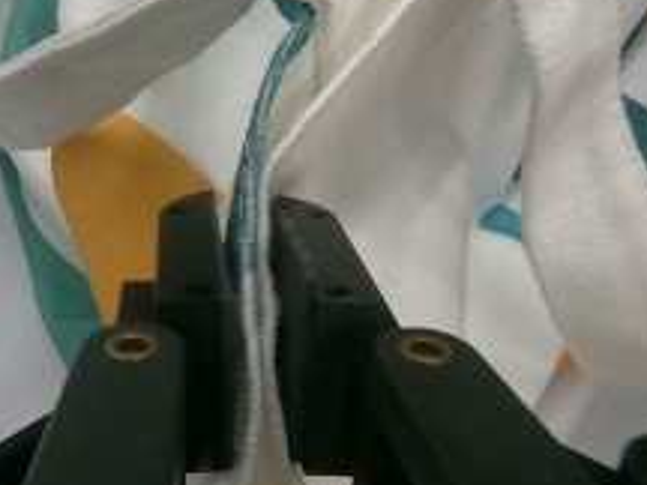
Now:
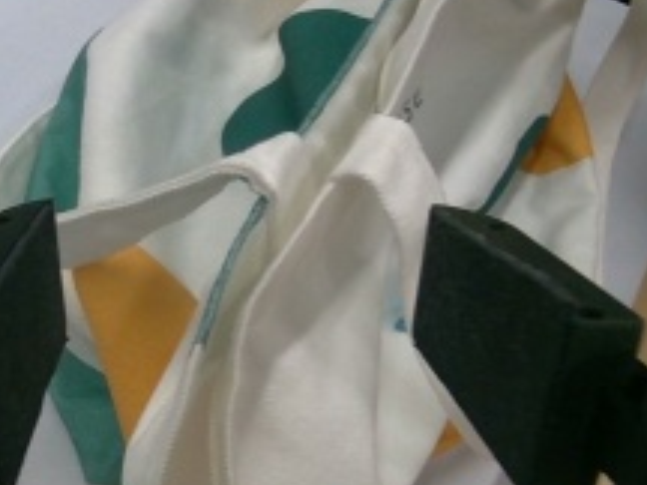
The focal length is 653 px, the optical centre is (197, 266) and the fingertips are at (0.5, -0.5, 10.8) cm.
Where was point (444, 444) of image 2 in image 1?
[560, 370]
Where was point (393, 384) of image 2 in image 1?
[484, 292]
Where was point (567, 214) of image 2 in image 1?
out of view
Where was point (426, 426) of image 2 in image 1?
[537, 352]
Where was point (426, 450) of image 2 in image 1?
[545, 373]
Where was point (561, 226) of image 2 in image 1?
out of view
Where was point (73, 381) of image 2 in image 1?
[67, 298]
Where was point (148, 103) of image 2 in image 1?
out of view
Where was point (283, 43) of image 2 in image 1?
out of view
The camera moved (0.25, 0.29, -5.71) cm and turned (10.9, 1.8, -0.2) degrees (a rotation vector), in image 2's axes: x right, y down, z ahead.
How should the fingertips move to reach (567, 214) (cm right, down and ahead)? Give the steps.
Match in image 1: out of view, so can't triangulate
Depth ≈ 28.9 cm
Right of the camera ≈ 16.5 cm
Down from the camera ≈ -2.4 cm
From the fingertips = (right, down, depth) - fingertips = (16.5, -2.4, 28.9) - (0.5, -0.5, 10.8) = (16.0, -1.9, 18.1) cm
Between the fingers? no
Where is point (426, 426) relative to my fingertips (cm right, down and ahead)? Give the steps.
Match in image 1: (537, 352)
Lens distortion: small
With the camera's turn undone = (537, 352) rotated by (-10.9, -1.8, 0.2) degrees = (525, 482)
Disparity in x = 525 - 426 = 99 px
Pixels from centre = 525 - 197 = 328 px
Depth = (focal length × move right - pixels from centre × move ahead) / disparity = (653 × 0.25 - 328 × (-5.71)) / 99 = (163.25 - (-1872.88)) / 99 = 2036.13 / 99 = 20.6 cm
Right of the camera = (x - centre x) × depth / focal length = (426 - 197) × 20.6 / 653 = 7.2 cm
Down from the camera = (y - centre y) × depth / focal length = (426 - 266) × 20.6 / 653 = 5.0 cm
From the fingertips = (right, down, depth) - fingertips = (7.2, 5.0, 20.6) - (0.5, -0.5, 10.8) = (6.7, 5.5, 9.8) cm
Between the fingers? no
